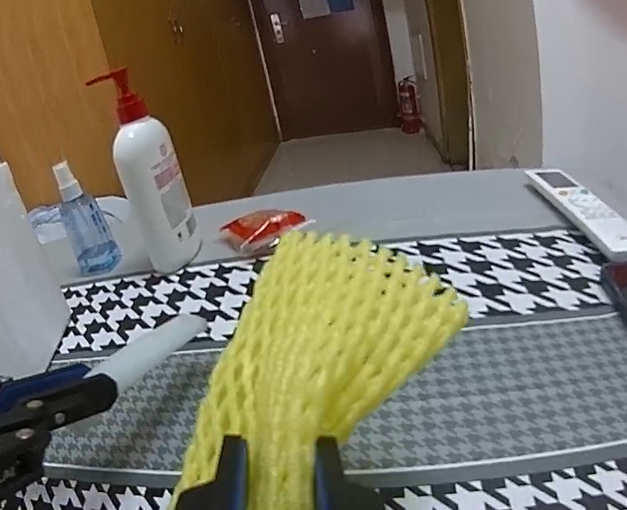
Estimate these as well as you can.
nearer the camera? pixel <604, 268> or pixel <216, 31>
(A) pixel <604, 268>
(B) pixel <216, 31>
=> A
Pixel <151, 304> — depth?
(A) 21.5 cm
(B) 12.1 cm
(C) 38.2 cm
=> C
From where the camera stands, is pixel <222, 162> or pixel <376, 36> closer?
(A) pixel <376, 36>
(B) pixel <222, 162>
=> B
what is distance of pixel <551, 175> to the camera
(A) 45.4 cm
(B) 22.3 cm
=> A
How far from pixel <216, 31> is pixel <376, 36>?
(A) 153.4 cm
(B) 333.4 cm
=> A
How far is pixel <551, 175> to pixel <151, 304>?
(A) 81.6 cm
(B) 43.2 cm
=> B
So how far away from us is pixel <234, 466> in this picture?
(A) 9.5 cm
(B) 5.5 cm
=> A
